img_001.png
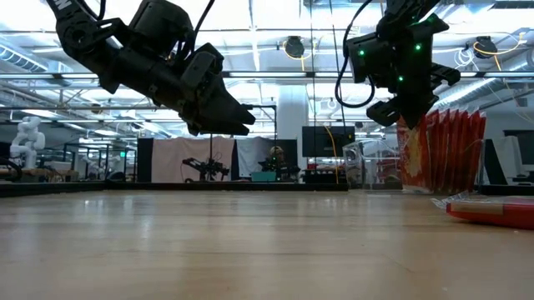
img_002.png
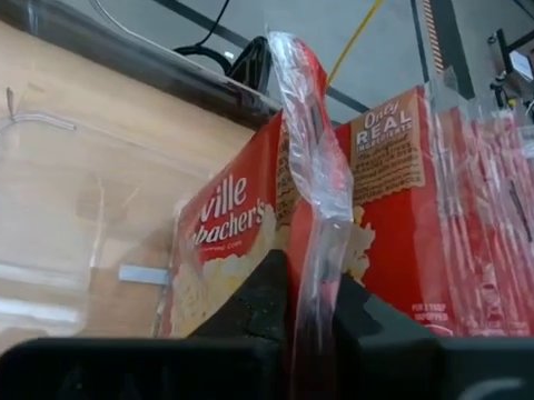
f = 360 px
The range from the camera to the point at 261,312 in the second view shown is 66 millimeters.
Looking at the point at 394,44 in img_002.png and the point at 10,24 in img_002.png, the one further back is the point at 394,44 in img_002.png.
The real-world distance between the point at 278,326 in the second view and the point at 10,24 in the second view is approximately 261 millimeters.
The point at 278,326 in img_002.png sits 63 millimeters from the camera.
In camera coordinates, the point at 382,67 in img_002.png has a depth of 2309 millimeters.
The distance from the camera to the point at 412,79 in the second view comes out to 2497 millimeters.
